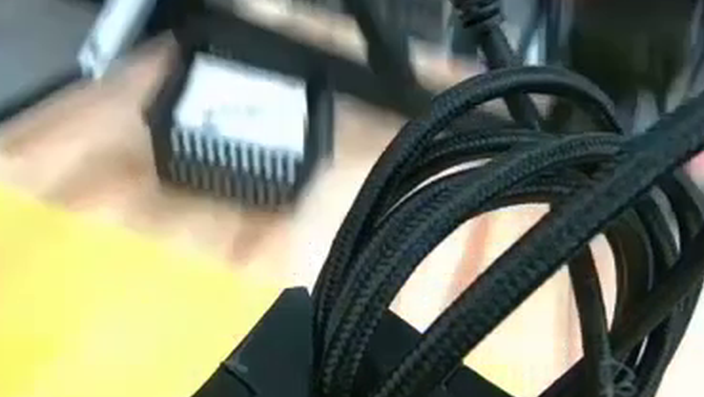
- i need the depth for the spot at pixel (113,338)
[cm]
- 27.6 cm
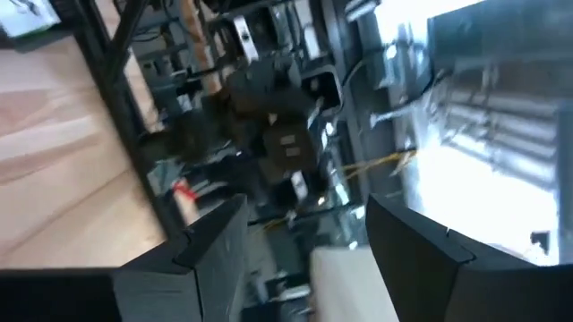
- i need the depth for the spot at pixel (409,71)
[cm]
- 339.8 cm
